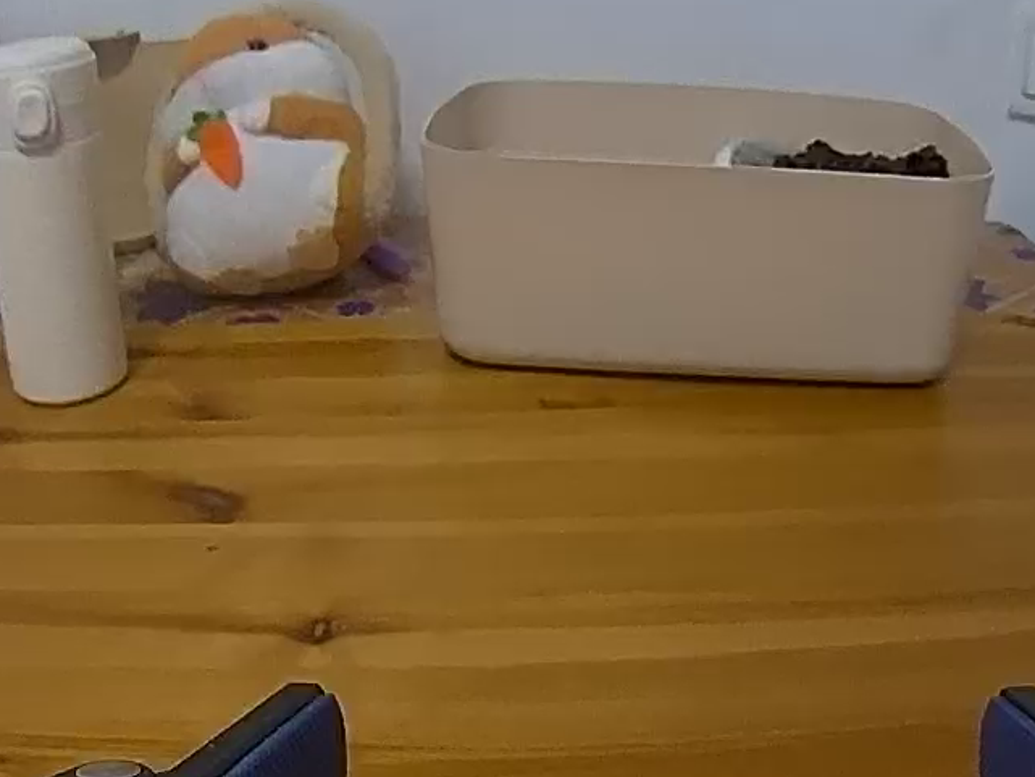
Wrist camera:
<question>Seen from the camera, in which direction would pushing the orange-and-white plush hamster sideways never bring it nearer to the white thermos: left or right?</question>
<answer>right</answer>
<question>To make the orange-and-white plush hamster bump the white thermos by a sideways shove, should the shove go rightward or leftward, as the camera sees it?</question>
<answer>leftward</answer>
<question>Does hugging the left side of the frame give less or more clearance from the beige plastic bin seen at (703, 241) than hugging the right side?</question>
<answer>more</answer>
